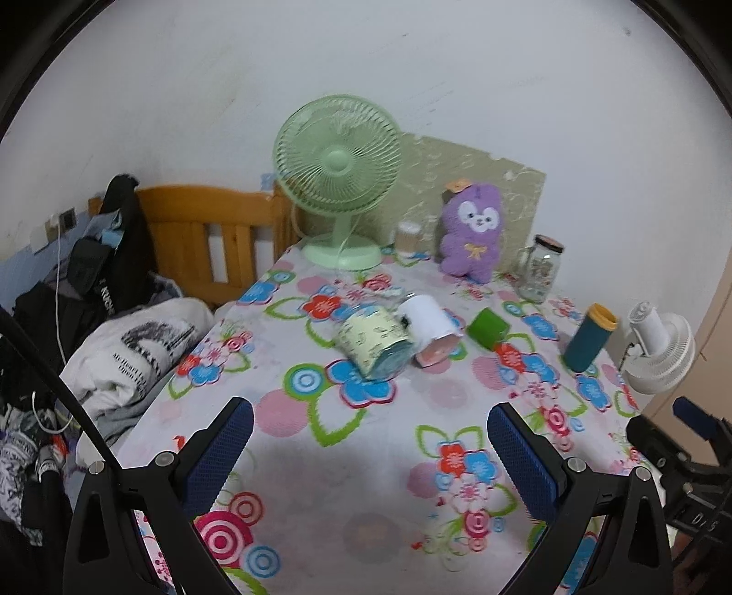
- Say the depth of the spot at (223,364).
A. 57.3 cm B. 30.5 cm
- B. 30.5 cm
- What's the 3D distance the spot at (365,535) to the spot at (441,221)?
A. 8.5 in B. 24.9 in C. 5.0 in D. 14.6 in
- B. 24.9 in
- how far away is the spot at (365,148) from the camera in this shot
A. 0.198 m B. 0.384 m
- B. 0.384 m
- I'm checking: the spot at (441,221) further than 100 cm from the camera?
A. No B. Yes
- A. No
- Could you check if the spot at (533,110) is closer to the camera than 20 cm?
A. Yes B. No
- B. No
